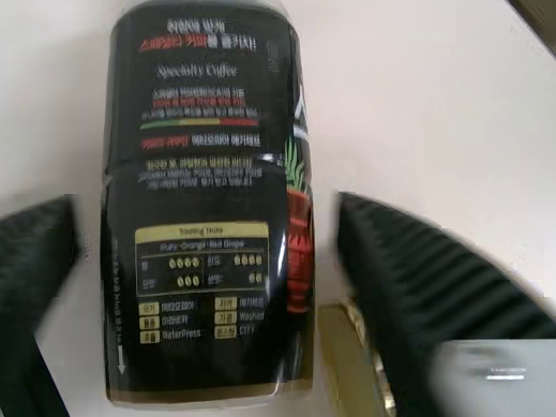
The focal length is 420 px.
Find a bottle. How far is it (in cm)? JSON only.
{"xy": [208, 232], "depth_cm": 9.0}
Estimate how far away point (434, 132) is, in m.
0.223
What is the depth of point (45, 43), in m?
0.203
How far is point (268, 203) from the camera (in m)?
0.095
